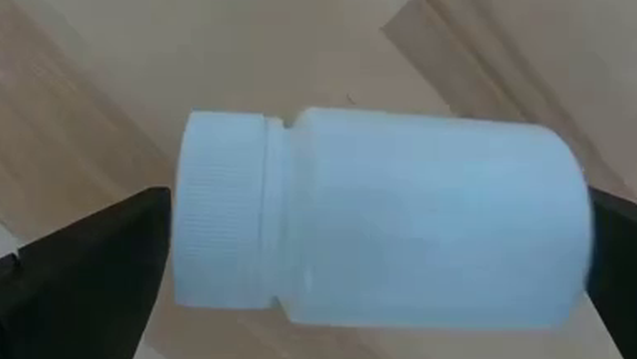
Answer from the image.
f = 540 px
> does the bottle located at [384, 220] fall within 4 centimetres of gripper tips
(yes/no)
yes
